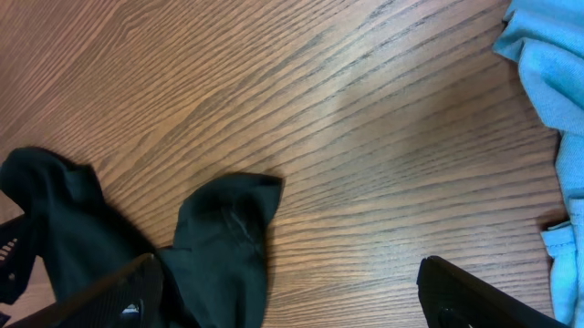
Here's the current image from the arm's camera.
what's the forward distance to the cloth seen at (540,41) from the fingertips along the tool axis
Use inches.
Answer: 3.2
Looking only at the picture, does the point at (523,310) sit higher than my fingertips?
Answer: no
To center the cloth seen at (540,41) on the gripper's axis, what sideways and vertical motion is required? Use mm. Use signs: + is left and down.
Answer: -120, -66
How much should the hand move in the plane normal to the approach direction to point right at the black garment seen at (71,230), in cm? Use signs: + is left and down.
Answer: 24.0, 13.1
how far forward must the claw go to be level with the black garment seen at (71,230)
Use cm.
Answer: 18.8
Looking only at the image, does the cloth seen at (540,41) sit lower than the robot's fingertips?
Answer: no
